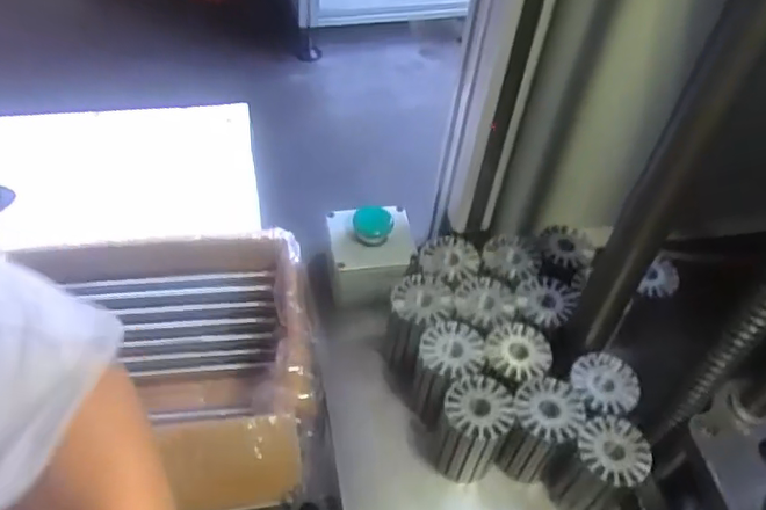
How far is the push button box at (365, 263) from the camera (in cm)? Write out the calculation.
Endpoints: (355, 209), (355, 306)
Real size ≈ 9.3 cm
Size in the image = 306 - 209 = 97 px
Focal length ≈ 690 px
Distance from the camera = focal length × real size / size in the image = 690 × 9.3 / 97 = 66.2 cm
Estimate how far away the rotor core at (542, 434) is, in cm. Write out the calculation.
Endpoints: (554, 377), (525, 483)
Real size ≈ 8.8 cm
Size in the image = √((554 - 525)² + (483 - 377)²) = 110 px
Distance from the camera = focal length × real size / size in the image = 690 × 8.8 / 110 = 55.2 cm
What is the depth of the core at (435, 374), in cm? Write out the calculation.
Endpoints: (480, 333), (412, 407)
Real size ≈ 8.5 cm
Size in the image = √((480 - 412)² + (407 - 333)²) = 100 px
Distance from the camera = focal length × real size / size in the image = 690 × 8.5 / 100 = 58.6 cm
